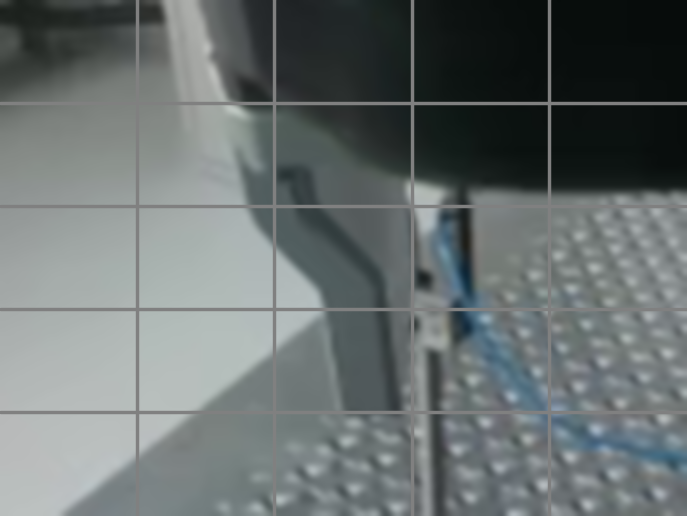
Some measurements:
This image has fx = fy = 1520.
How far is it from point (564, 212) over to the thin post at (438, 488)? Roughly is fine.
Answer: 24 cm
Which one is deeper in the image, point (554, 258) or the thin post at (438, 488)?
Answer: Point (554, 258)
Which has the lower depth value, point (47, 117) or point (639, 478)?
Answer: Point (639, 478)
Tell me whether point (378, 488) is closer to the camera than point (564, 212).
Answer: Yes
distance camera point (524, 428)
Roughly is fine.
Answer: 60 cm
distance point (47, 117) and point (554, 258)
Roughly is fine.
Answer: 170 cm
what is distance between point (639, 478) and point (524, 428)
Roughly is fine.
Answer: 5 cm
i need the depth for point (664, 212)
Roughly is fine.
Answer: 73 cm
